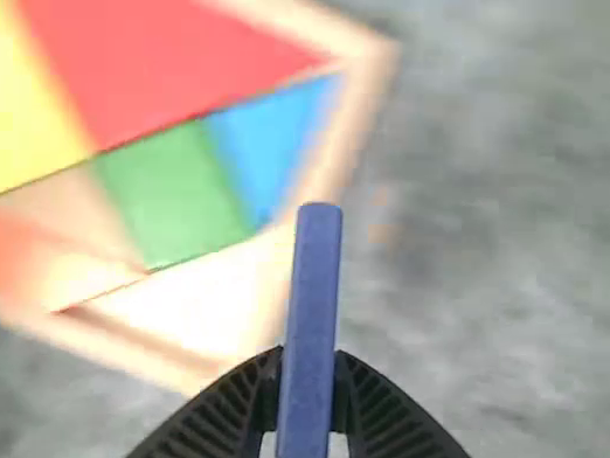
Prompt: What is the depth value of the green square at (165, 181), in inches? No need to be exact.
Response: about 6 inches

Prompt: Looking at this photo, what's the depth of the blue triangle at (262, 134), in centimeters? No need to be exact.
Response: about 15 centimeters

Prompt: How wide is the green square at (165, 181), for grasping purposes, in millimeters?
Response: about 34 millimeters

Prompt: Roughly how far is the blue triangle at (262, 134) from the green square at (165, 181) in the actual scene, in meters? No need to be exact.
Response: about 0.03 meters

